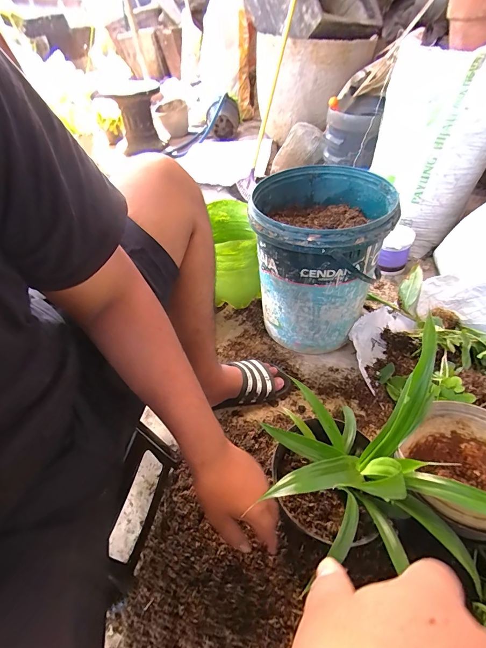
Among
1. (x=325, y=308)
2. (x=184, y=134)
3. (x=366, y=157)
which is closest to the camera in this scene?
(x=325, y=308)

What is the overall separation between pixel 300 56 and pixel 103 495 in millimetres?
1761

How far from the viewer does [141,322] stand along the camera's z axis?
0.37m

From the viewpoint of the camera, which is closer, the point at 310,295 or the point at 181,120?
the point at 310,295

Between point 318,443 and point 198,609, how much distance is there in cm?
33.7

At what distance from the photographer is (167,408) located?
390mm

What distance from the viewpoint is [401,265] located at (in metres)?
1.02

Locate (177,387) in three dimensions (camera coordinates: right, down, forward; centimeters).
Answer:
(-7.8, 7.6, 38.6)

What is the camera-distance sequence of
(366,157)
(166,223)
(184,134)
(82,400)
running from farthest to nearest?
(184,134), (366,157), (166,223), (82,400)

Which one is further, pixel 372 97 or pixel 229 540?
pixel 372 97

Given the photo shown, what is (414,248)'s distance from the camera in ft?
3.55

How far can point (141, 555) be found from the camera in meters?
0.56

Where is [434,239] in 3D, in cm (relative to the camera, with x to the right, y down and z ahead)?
(65.1, -28.8, 109.7)

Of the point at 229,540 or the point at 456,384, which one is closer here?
the point at 229,540

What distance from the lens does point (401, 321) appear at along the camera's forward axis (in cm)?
85.2

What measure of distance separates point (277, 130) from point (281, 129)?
47mm

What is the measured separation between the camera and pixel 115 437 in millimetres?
405

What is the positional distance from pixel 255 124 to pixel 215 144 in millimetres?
390

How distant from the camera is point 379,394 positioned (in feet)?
2.45

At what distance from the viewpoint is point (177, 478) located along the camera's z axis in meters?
0.64

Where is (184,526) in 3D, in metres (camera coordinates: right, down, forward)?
(-0.099, 0.345, 0.549)

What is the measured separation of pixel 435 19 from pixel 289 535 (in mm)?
2412

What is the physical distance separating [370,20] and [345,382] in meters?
1.84
